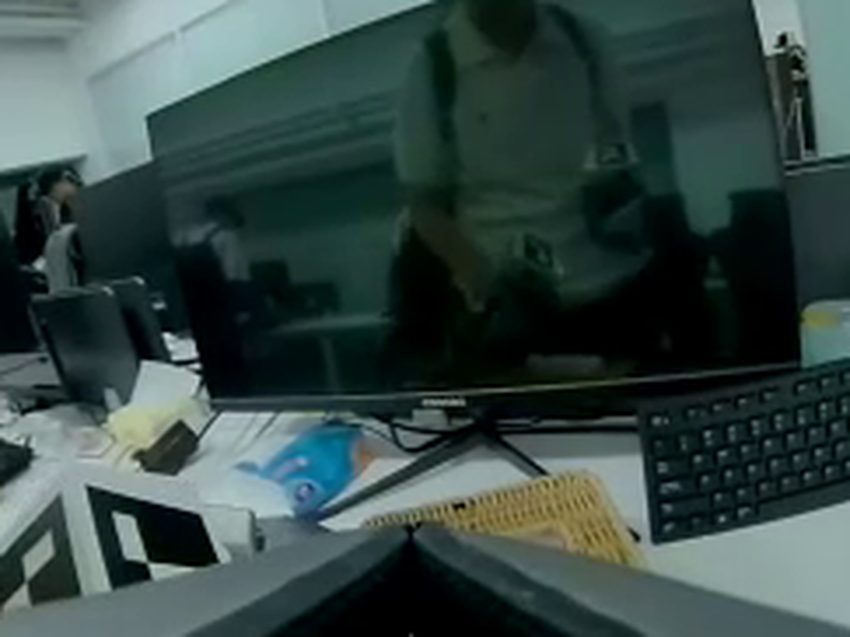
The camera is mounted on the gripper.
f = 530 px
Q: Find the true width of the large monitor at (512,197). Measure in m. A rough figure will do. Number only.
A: 0.36
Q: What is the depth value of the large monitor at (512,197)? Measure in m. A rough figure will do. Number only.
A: 0.43
